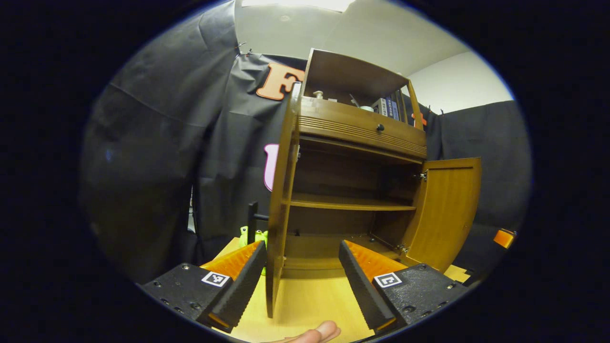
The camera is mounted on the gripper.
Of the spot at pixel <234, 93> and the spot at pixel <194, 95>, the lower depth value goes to the spot at pixel <194, 95>.
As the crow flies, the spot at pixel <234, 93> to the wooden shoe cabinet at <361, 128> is 605 millimetres.
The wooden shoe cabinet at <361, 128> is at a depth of 424 millimetres.
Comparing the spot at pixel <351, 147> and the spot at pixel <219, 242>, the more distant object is the spot at pixel <219, 242>.
